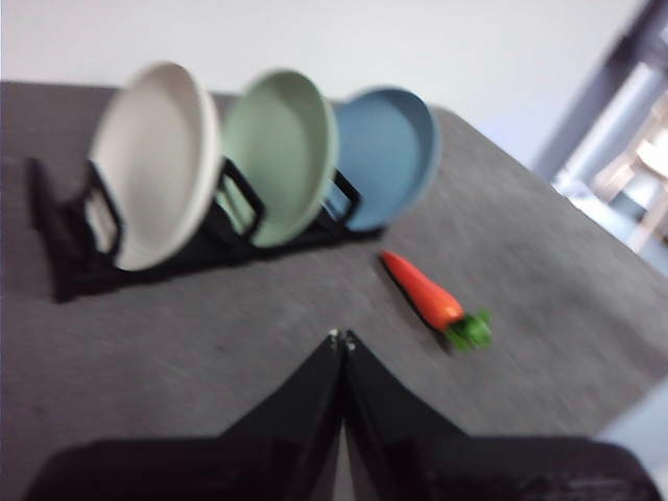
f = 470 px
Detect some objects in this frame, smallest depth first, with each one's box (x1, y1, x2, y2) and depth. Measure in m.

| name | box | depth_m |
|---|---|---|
| black dish rack | [26, 159, 384, 303] | 0.434 |
| white plate | [86, 63, 220, 270] | 0.480 |
| orange carrot | [380, 250, 491, 350] | 0.555 |
| green plate | [216, 71, 338, 247] | 0.566 |
| blue plate | [325, 88, 440, 231] | 0.638 |

